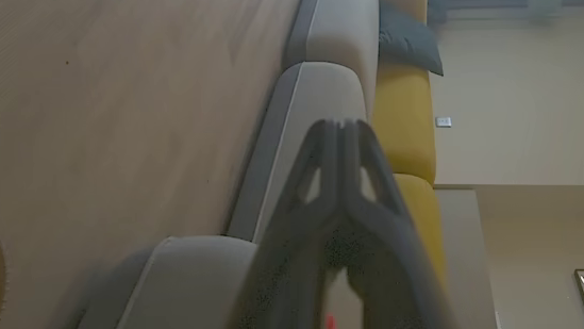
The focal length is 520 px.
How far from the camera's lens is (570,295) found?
2.642 meters

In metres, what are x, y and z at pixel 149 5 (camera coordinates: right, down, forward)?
(-0.284, -0.314, 1.030)

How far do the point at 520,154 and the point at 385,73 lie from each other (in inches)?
33.68

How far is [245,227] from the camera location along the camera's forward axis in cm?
143.7

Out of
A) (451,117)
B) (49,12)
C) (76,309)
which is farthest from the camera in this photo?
(451,117)

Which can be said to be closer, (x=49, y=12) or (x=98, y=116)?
(x=49, y=12)

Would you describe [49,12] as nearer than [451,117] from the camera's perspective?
Yes

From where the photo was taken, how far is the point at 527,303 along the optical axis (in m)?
2.654

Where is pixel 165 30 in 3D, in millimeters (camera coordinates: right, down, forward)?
(-270, -286, 1110)

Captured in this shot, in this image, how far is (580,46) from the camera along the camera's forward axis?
3360 millimetres

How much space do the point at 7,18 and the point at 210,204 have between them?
2.631ft

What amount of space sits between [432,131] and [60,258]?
78.69 inches

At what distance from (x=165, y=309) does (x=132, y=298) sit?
0.053m

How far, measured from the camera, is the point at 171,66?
45.38 inches

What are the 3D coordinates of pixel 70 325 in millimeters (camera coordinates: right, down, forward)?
(-327, 234, 867)

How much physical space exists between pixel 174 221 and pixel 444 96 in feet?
7.623

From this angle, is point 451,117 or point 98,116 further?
point 451,117

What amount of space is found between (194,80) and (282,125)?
1.550 feet

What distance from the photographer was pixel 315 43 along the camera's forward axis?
6.707 ft

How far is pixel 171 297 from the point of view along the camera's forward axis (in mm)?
789

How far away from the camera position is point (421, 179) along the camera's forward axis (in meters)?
2.333

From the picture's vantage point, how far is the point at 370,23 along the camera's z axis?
2.306 meters

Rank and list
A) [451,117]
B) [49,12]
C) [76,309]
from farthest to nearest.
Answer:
[451,117] > [76,309] > [49,12]
